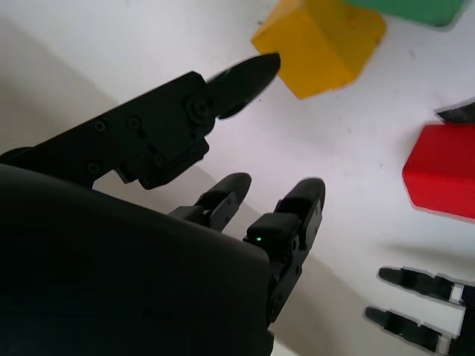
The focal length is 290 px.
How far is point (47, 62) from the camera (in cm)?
61.4
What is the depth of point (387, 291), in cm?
68.2
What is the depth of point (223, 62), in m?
0.289
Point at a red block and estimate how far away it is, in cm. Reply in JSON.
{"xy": [446, 170], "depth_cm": 17.5}
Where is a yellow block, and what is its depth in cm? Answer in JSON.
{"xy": [318, 44], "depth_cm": 14.5}
